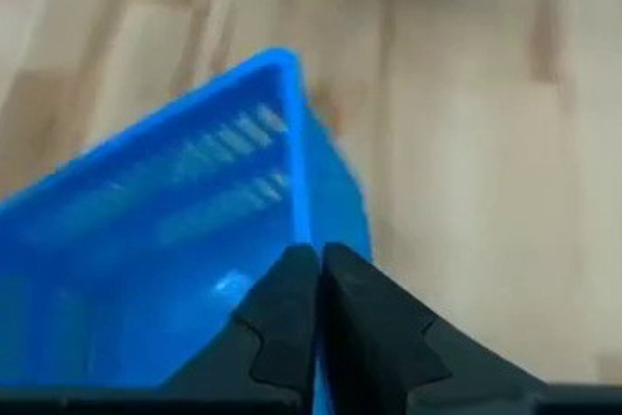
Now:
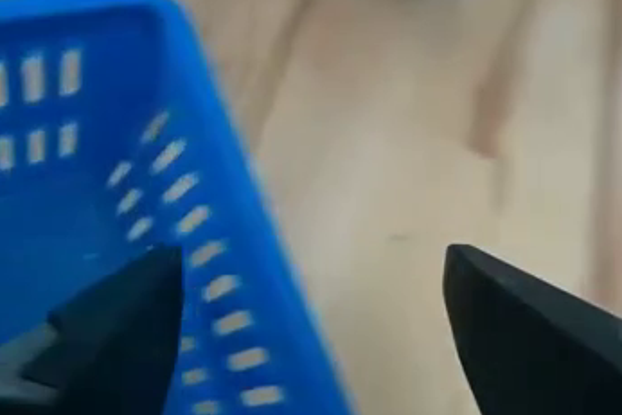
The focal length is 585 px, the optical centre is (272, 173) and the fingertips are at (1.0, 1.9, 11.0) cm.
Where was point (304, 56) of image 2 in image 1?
[398, 66]
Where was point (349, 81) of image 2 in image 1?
[435, 69]
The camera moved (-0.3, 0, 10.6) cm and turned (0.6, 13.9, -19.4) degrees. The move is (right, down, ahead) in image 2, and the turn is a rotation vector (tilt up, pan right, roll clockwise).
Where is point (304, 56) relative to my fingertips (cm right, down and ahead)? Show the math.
Same point in image 1: (398, 66)
Lens distortion: small
With the camera's turn undone = (398, 66) rotated by (-0.6, -13.9, 19.4) degrees = (283, 98)
Disparity in y = 98 - 56 = 42 px
Pixels from centre = 98 - 173 = -75 px
Depth = (focal length * move down - pixels from centre * move ahead) / disparity = (585 * 0 - (-75) * 10.6) / 42 = (0 - (-795)) / 42 = 795 / 42 = 18.9 cm
Right of the camera = (x - centre x) * depth / focal length = (304 - 272) * 18.9 / 585 = 1.0 cm
Down from the camera = (y - centre y) * depth / focal length = (56 - 173) * 18.9 / 585 = -3.8 cm
Offset = (right, down, depth) - fingertips = (1.0, -3.8, 18.9) - (1.0, 1.9, 11.0) = (0.0, -5.7, 7.9) cm
Between the fingers? no
